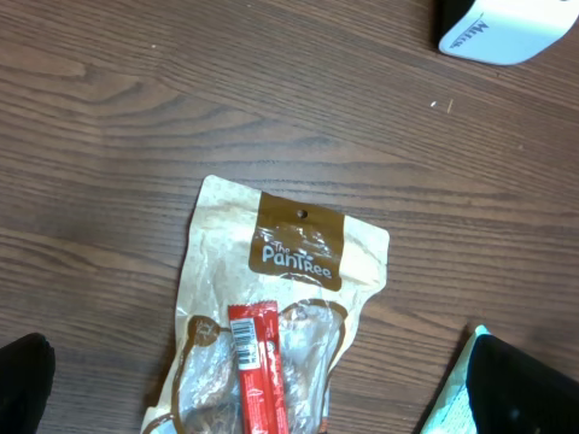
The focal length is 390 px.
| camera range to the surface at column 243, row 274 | 26.3 centimeters |
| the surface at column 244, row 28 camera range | 29.6 centimeters |
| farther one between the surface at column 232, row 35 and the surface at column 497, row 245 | the surface at column 497, row 245 |
